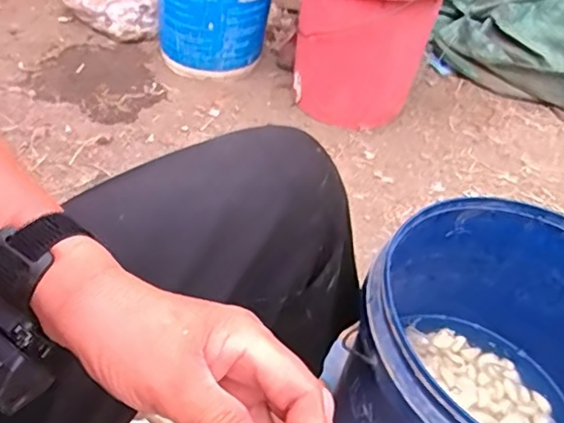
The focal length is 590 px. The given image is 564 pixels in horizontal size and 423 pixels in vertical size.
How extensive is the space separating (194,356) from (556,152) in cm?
134.9

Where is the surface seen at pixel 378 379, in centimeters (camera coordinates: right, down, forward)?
(8.3, 14.8, 52.2)

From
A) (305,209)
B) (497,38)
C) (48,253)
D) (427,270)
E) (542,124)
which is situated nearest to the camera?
(48,253)

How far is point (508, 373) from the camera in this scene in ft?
2.466

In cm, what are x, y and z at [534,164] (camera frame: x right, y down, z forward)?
(54.7, -10.0, 134.3)

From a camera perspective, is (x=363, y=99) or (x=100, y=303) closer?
(x=100, y=303)

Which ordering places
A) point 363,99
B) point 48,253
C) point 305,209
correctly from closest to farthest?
1. point 48,253
2. point 305,209
3. point 363,99

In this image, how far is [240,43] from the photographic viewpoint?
4.456 ft

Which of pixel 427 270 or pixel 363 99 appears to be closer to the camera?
pixel 427 270

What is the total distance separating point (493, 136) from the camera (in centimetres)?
143.1

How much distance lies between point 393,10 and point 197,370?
1.016m

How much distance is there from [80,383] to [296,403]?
0.167 m

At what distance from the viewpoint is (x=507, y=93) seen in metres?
1.527

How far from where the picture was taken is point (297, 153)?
0.446m

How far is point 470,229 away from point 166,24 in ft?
3.094

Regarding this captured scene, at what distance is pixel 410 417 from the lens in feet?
1.596

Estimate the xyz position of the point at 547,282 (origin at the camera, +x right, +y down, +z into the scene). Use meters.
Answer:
(0.299, 0.081, 0.691)

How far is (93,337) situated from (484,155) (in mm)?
1259

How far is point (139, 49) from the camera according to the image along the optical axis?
1.463 m

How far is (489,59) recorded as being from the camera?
1514mm

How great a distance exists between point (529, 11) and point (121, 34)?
1039 millimetres

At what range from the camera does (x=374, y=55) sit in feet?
3.979

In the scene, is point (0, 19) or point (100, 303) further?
point (0, 19)
